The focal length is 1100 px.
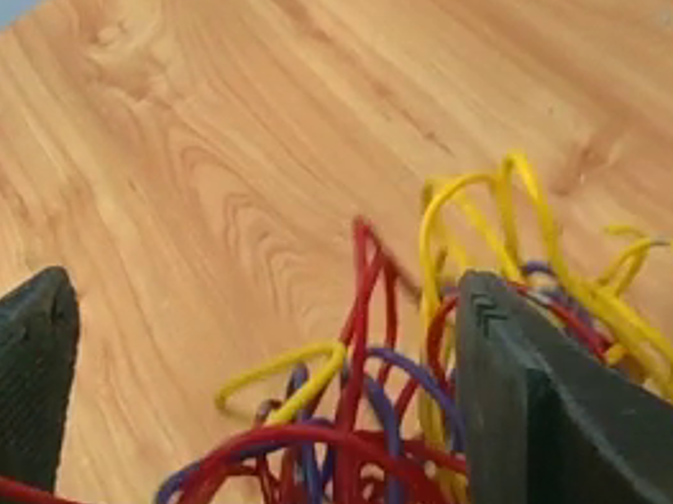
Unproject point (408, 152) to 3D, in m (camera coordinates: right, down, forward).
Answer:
(0.030, -0.043, 0.465)

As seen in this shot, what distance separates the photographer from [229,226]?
47.7 cm

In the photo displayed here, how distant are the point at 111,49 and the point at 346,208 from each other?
7.57 inches

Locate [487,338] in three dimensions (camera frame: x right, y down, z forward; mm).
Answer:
(17, 9, 123)

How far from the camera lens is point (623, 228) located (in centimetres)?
40.7

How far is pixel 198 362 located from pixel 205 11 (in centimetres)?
20.9

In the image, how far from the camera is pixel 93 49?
1.913 feet

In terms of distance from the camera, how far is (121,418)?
440 millimetres

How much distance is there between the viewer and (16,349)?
0.116 m

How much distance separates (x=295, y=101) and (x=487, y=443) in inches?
15.55

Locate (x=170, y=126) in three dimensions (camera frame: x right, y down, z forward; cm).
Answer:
(-8.0, -6.1, 52.5)

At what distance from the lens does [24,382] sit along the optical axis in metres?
0.120

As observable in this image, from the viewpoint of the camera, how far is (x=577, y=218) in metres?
0.417

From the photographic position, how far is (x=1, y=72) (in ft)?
1.969

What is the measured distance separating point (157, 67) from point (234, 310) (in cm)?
16.5

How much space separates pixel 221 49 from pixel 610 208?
0.734ft

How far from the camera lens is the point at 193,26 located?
565 mm
